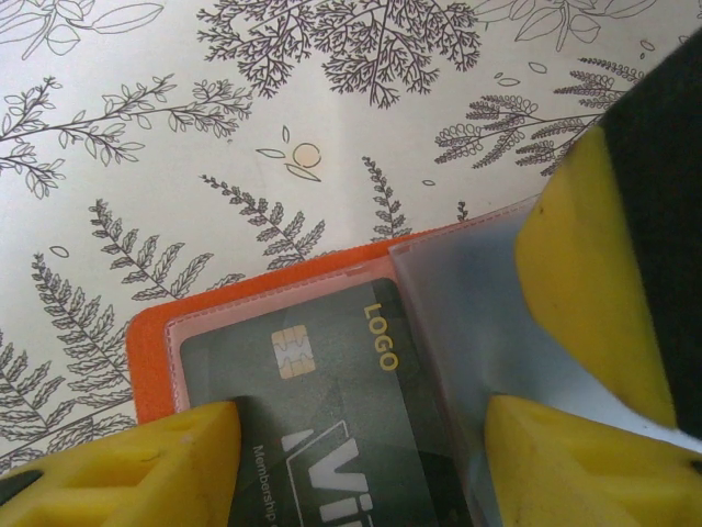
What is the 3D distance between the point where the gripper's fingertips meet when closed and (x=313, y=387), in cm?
1.4

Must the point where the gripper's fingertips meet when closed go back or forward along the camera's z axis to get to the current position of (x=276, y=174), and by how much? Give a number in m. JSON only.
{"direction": "forward", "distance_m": 0.021}

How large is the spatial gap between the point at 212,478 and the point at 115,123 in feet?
0.313

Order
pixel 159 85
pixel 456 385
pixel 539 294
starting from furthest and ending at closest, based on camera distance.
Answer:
pixel 159 85 → pixel 456 385 → pixel 539 294

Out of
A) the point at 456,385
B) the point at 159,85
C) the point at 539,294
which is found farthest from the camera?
the point at 159,85

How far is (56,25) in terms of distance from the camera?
4.80 inches

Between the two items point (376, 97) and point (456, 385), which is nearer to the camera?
point (456, 385)

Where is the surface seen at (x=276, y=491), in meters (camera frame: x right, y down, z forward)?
(-0.017, 0.050, 0.094)

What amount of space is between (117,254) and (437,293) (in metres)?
0.081

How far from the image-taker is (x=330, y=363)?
9.8 cm

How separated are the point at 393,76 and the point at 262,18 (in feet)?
0.139

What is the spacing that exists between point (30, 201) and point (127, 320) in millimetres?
42

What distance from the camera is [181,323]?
0.338ft

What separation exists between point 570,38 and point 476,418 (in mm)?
112

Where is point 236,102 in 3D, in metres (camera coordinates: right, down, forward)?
(-0.033, -0.045, 0.119)

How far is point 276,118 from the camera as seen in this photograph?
4.64 inches

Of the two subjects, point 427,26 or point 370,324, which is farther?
point 427,26

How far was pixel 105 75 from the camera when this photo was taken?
11.9 cm

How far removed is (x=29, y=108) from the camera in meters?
0.117

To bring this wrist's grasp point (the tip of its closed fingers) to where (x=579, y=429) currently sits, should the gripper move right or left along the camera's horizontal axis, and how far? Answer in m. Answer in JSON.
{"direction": "right", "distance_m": 0.037}

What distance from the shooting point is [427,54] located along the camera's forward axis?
0.405 ft

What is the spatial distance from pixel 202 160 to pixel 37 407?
7.2 cm

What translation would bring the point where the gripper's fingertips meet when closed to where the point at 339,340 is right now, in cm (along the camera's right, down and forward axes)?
(-0.5, -1.7, 0.6)

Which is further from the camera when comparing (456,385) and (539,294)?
(456,385)

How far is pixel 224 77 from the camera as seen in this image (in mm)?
120

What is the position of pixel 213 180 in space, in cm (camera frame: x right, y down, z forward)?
(-3.8, -2.2, 11.4)

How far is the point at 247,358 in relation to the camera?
100mm
